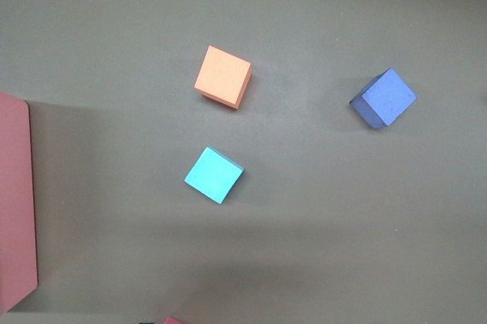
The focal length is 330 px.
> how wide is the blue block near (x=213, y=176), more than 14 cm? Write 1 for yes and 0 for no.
0
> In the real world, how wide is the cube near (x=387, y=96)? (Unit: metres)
0.078 m
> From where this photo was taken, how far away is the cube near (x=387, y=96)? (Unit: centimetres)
46.7 cm
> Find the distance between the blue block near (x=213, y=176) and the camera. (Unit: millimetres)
471 mm
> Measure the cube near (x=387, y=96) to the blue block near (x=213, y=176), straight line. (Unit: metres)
0.272 m
